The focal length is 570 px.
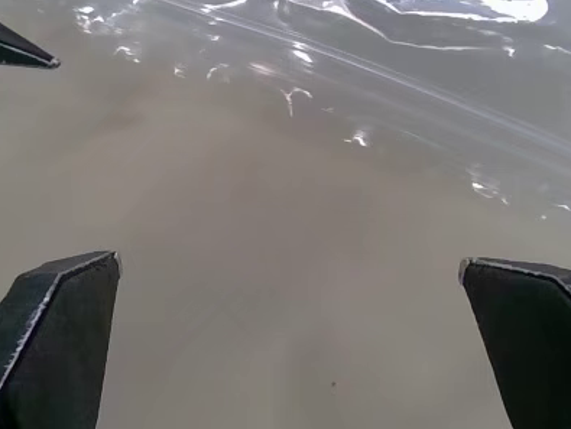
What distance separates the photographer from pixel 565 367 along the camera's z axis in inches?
2.89

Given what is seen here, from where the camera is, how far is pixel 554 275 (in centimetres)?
7.8

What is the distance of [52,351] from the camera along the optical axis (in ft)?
0.221

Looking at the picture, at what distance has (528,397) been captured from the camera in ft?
0.272

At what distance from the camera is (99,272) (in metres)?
0.087

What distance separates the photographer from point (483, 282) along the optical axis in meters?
0.095

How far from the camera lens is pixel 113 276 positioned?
0.097m
